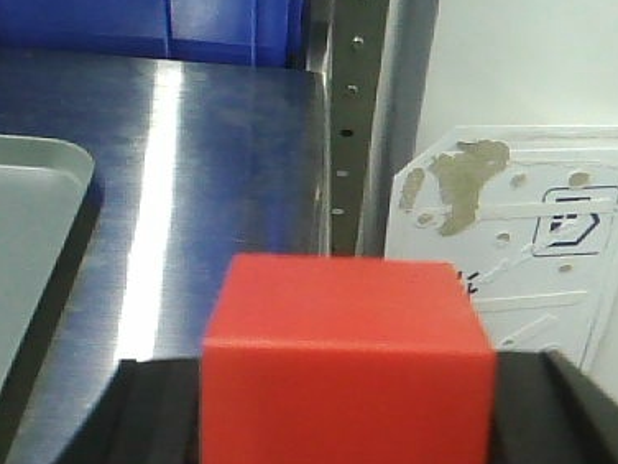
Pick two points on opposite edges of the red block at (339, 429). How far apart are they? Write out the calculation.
Actual span ≈ 3.2 cm
Edge pixels: (200, 425), (488, 435)
Span in pixels = √((488 - 200)² + (435 - 425)²) = 288 px
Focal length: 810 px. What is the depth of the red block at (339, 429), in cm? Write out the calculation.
Depth = focal length × actual span / span in pixels = 810 × 3.2 / 288 = 9.0 cm
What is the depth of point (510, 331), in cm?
103.5
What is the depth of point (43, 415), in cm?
33.1
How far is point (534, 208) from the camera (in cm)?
93.5
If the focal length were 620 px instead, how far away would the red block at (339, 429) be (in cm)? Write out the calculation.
Depth = focal length × actual span / span in pixels = 620 × 3.2 / 288 = 6.9 cm
